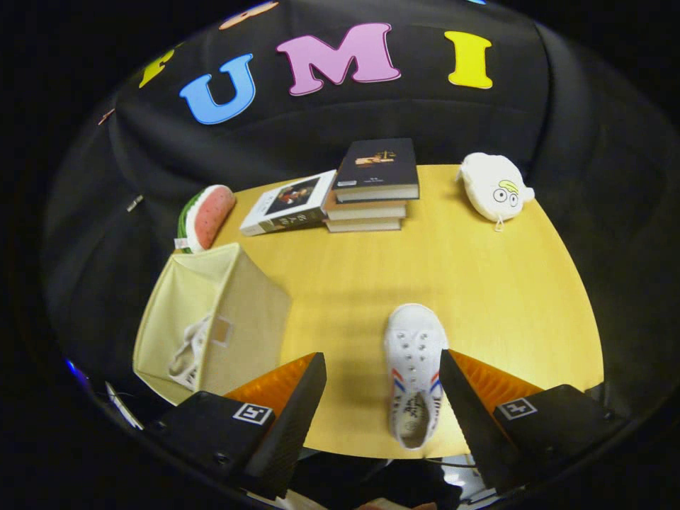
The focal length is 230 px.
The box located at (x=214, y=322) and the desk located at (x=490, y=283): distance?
~42.1 centimeters.

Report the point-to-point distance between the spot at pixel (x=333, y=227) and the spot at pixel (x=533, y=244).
~43.5 centimeters.

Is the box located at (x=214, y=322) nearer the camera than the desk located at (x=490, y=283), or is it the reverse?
The box.

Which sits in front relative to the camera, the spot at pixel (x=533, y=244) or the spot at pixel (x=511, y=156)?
The spot at pixel (x=533, y=244).

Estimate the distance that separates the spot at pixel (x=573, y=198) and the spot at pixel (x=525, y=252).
~52.4 centimeters.

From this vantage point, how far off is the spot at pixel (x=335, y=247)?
~49.7 centimeters.

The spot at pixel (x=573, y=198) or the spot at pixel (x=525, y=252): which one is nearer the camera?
The spot at pixel (x=525, y=252).

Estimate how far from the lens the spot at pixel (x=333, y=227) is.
~51.7 centimeters.

